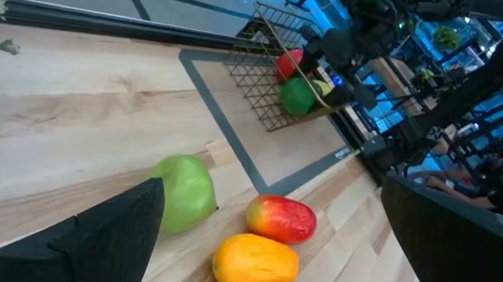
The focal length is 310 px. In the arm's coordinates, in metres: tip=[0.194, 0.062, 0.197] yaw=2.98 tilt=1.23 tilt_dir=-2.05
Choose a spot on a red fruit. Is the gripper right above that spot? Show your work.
Red fruit: pixel (281, 218)
Spot straight below the gripper: below the picture
Gap right in the picture ≈ 0.181 m
Gap up in the picture ≈ 0.119 m
Picture right, in the arm's axes = (cos(yaw), sin(yaw)) = (cos(2.98), sin(2.98)) = (-0.987, 0.161)
Picture up, in the arm's axes = (-sin(yaw), cos(yaw)) = (-0.161, -0.987)
Move = gap right * picture right + gap up * picture up = 0.181 * (-0.987, 0.161) + 0.119 * (-0.161, -0.987) = (-0.198, -0.088) m
Goal = tip + move = (0.194, 0.062) + (-0.198, -0.088) = (-0.004, -0.026) m
Length of the move = sqrt((-0.198)^2 + (-0.088)^2) = 0.217 m
Lined up (within 0.02 m)? 0.217 >= 0.02, so no
